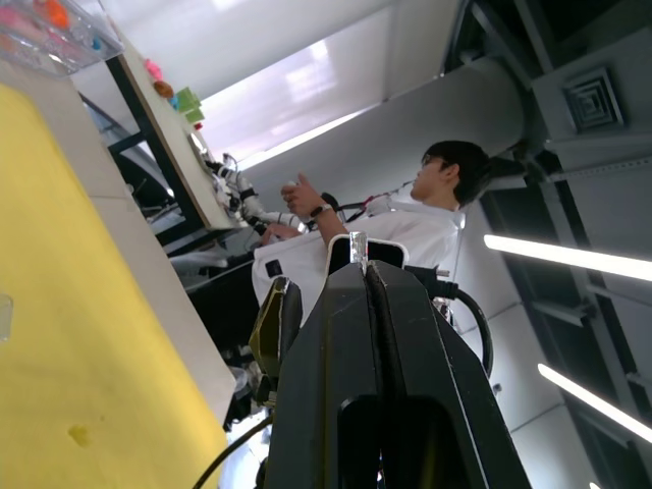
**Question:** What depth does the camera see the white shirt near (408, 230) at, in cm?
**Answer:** 113.9 cm

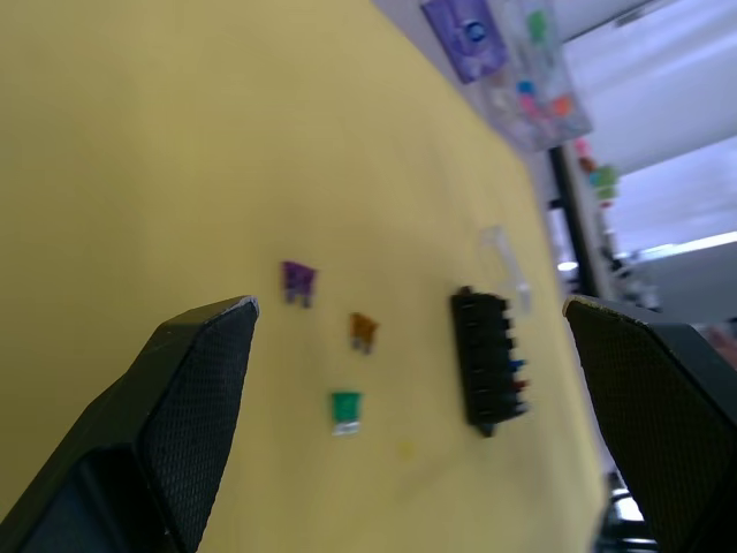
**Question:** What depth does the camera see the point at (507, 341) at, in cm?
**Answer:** 32.7 cm

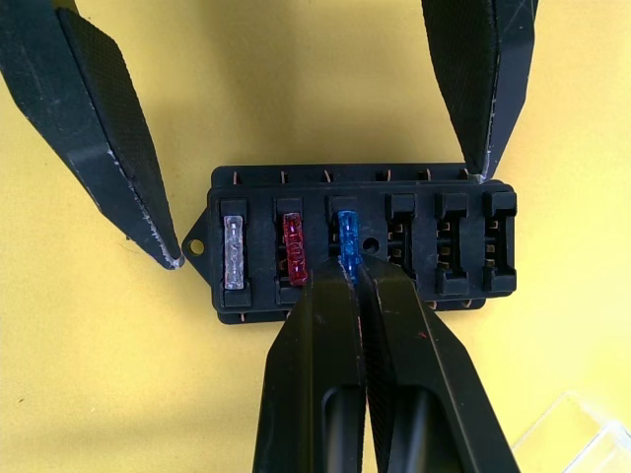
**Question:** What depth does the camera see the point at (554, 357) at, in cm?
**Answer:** 15.1 cm

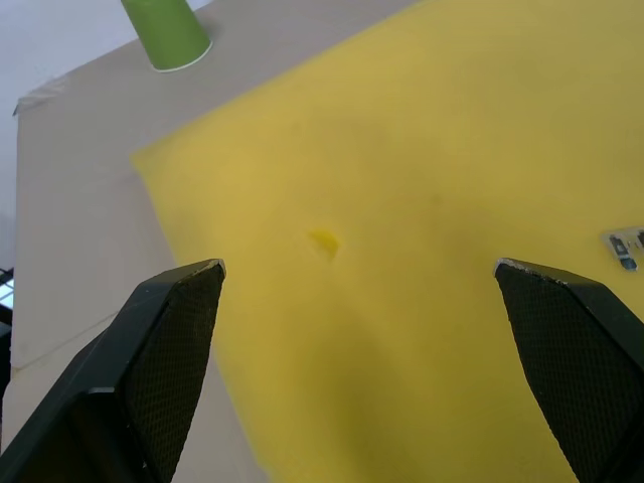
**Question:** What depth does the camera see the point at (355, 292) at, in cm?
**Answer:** 18.3 cm

